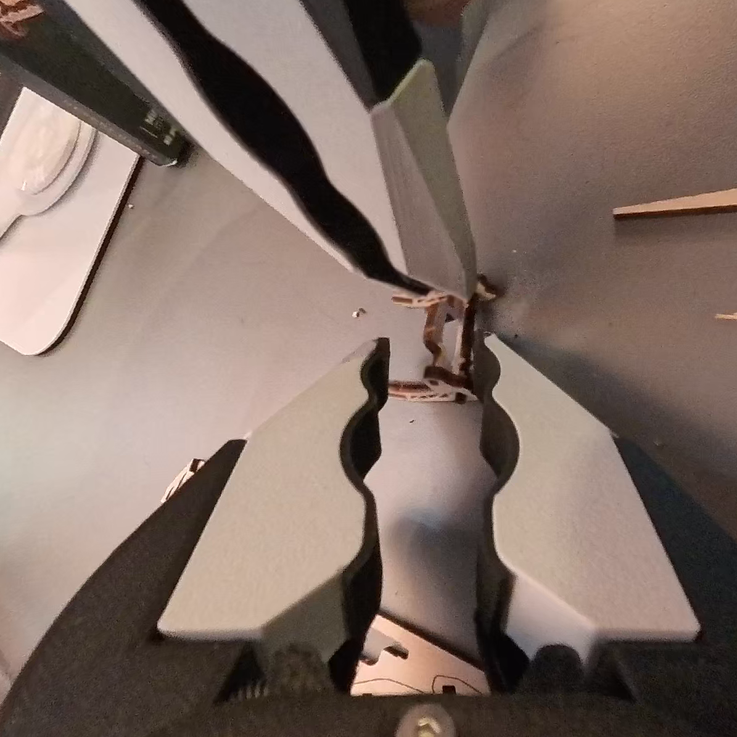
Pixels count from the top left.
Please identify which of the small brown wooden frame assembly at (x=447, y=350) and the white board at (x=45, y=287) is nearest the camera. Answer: The small brown wooden frame assembly is closer to the camera.
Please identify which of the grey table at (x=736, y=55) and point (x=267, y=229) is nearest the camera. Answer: The grey table at (x=736, y=55) is closer to the camera.
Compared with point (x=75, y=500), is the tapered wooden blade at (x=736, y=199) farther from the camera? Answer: No
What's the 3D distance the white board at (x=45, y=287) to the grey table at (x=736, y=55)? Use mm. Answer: They're about 325 mm apart.
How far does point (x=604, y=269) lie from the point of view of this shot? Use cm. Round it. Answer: 14 cm from the camera.
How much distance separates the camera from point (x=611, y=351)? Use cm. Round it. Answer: Its depth is about 13 cm.
